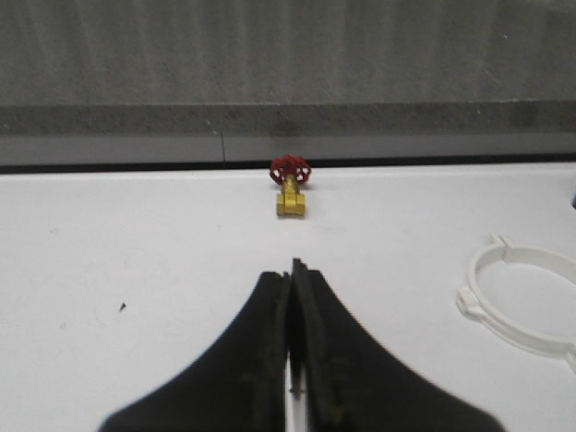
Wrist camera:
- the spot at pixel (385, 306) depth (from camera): 428 mm.
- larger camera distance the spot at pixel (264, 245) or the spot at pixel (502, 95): The spot at pixel (502, 95).
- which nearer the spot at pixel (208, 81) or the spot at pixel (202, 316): The spot at pixel (202, 316).
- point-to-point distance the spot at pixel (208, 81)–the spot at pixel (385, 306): 356 mm.
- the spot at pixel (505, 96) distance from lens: 569 mm.
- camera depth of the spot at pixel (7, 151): 592 mm.
